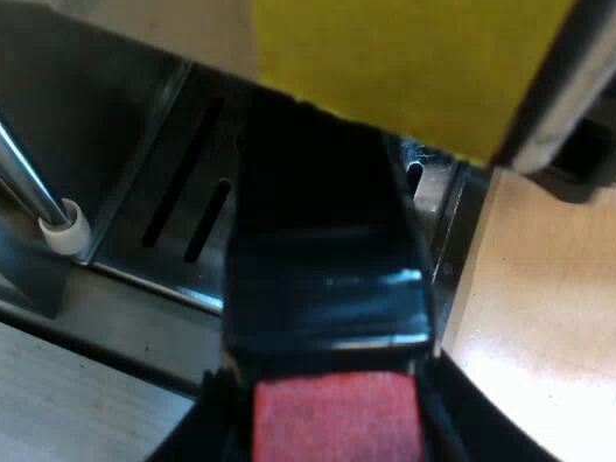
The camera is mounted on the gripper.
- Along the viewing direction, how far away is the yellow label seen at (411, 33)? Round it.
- 0.06 m
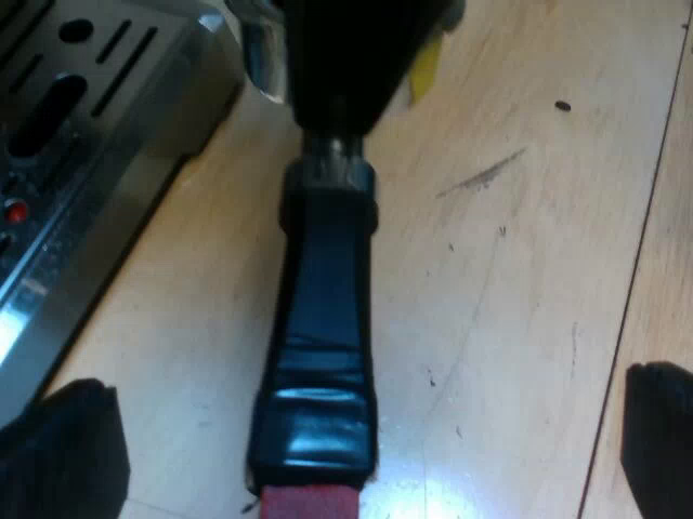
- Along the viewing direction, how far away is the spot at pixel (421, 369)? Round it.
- 0.33 m
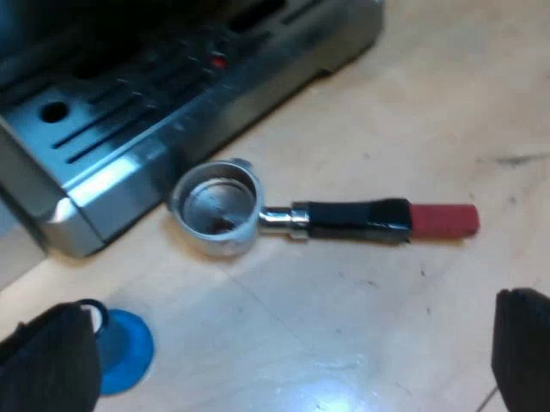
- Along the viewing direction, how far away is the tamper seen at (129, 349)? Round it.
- 0.30 m
